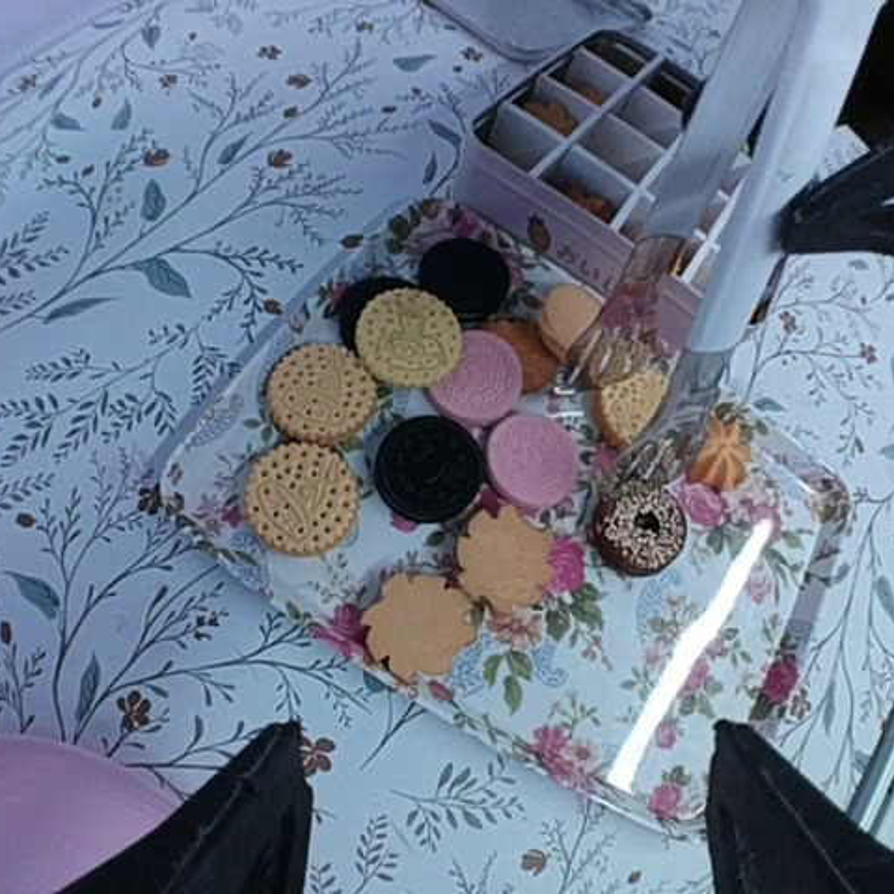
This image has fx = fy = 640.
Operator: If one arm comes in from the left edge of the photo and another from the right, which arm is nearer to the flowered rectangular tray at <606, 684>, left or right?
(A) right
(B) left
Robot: (A)
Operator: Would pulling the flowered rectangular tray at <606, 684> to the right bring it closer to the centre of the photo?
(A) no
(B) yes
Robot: (A)
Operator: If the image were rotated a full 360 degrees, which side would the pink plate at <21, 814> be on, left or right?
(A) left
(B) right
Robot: (A)
